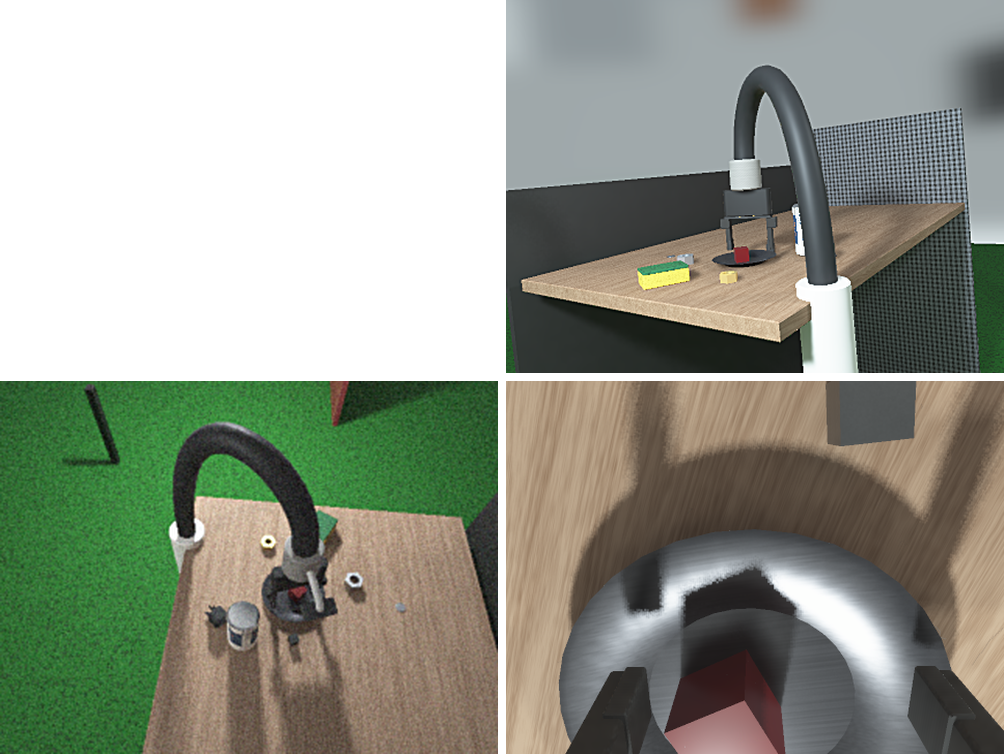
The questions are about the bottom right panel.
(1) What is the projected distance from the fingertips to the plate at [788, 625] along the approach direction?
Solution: 23 mm
